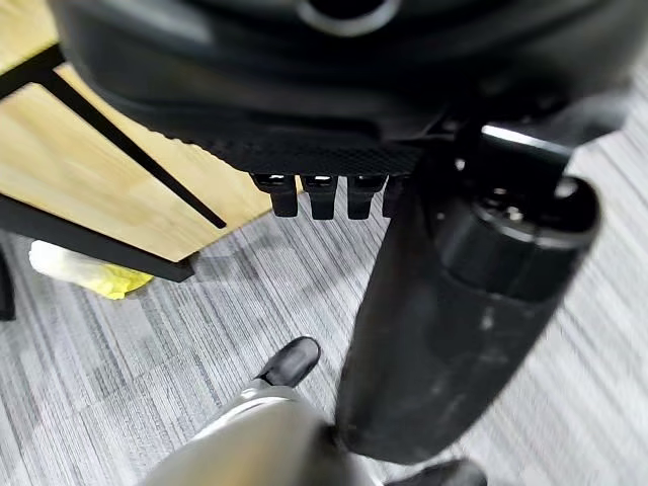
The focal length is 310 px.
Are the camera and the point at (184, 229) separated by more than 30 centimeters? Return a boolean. True
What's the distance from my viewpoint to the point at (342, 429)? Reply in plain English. Depth: 8.5 centimeters.
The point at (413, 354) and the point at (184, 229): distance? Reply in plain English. 53.8 centimeters or so.
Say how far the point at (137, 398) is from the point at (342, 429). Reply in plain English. About 72.4 centimeters, straight-line.
